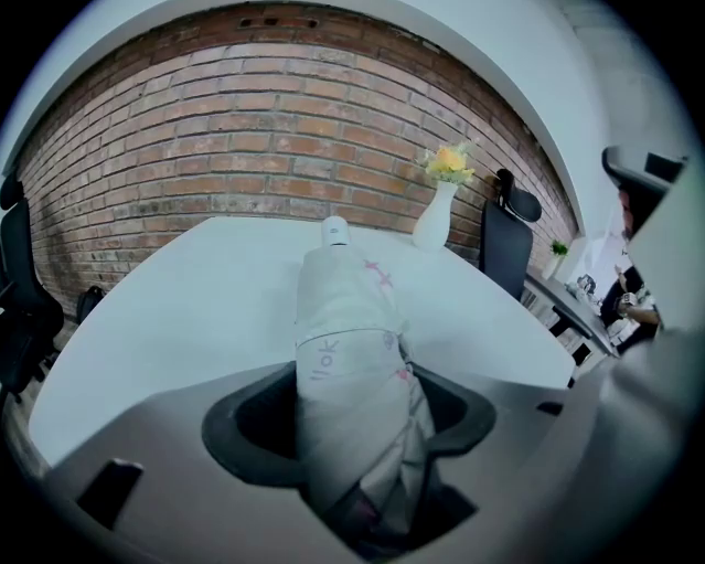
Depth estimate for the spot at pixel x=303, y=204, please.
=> 47.1 centimeters
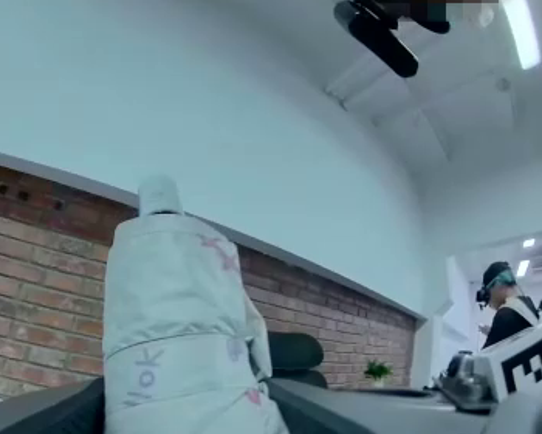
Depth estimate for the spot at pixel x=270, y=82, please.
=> 130.7 centimeters
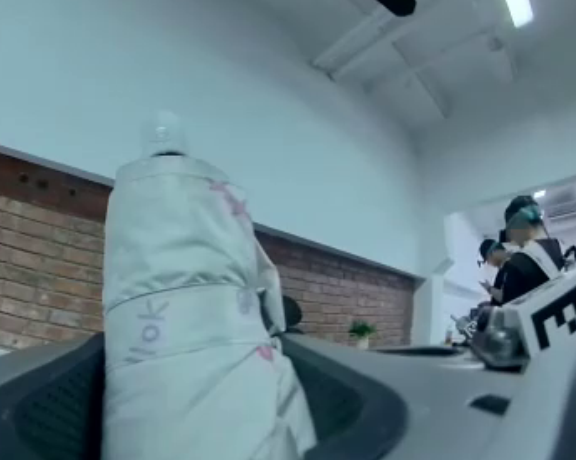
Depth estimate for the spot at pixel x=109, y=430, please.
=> 5.2 centimeters
